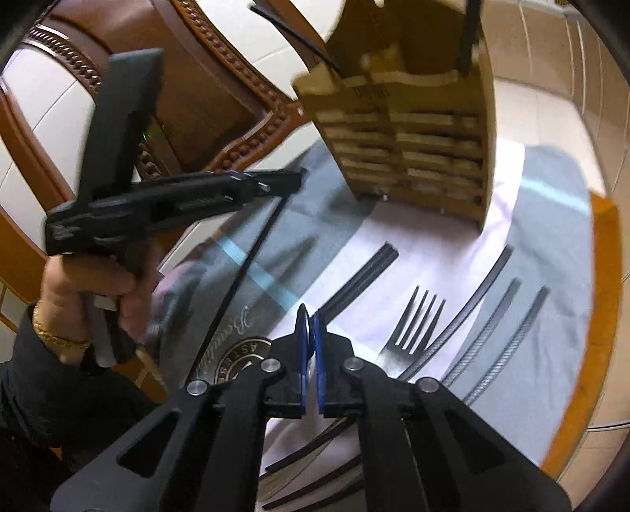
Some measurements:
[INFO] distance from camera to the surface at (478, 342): 12.1 centimetres
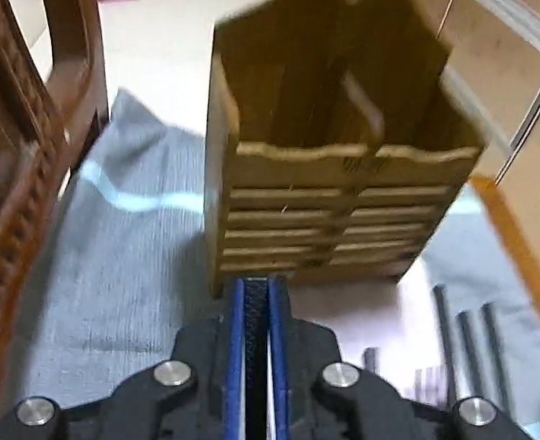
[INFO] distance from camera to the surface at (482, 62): 86.1 centimetres
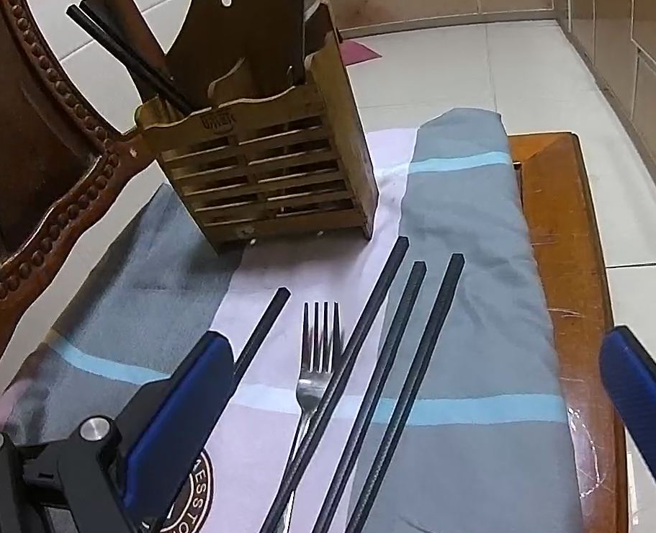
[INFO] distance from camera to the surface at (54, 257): 32.3 centimetres
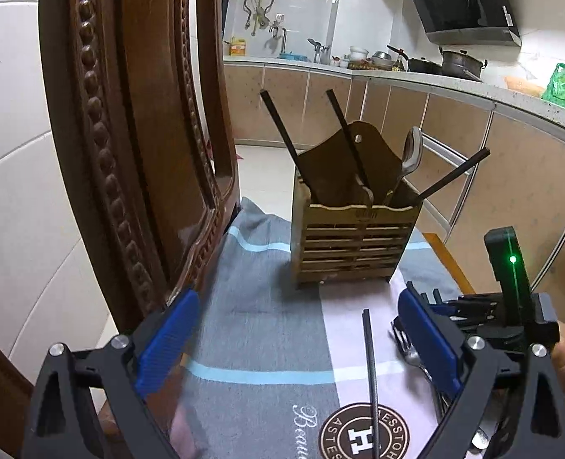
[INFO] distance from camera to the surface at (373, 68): 169.9 centimetres
